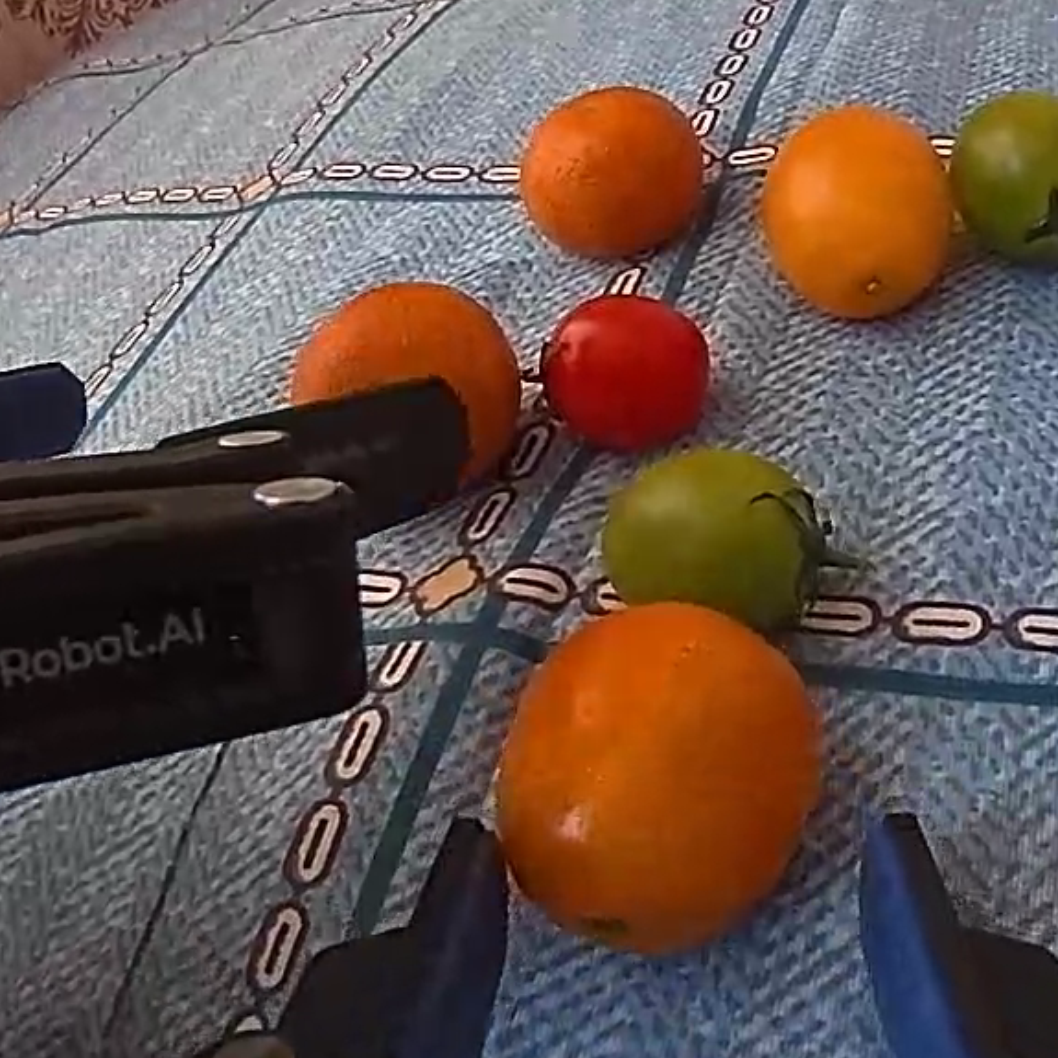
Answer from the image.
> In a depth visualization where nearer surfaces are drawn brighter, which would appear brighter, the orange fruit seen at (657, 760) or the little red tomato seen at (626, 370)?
the orange fruit
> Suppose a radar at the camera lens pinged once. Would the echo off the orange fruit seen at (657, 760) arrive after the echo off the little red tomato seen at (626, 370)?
no
